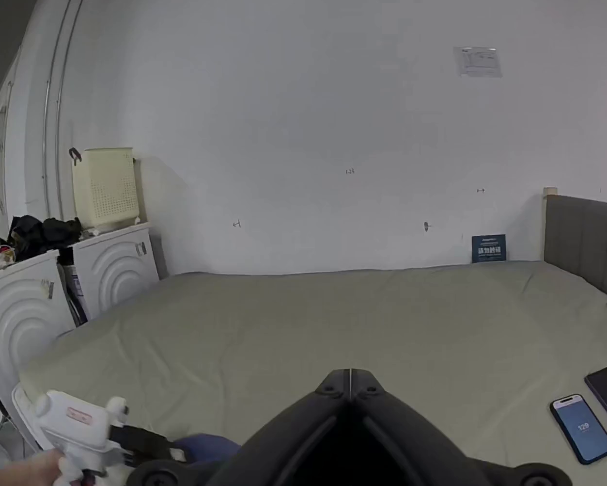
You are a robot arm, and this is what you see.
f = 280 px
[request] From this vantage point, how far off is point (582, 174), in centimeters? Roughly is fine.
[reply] 85
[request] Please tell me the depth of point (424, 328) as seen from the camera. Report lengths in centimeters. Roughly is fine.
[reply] 65
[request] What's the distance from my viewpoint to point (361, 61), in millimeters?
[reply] 1107
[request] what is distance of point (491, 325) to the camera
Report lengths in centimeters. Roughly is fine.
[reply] 58
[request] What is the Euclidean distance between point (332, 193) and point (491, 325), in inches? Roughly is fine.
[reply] 36
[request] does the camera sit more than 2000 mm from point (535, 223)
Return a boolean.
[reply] false
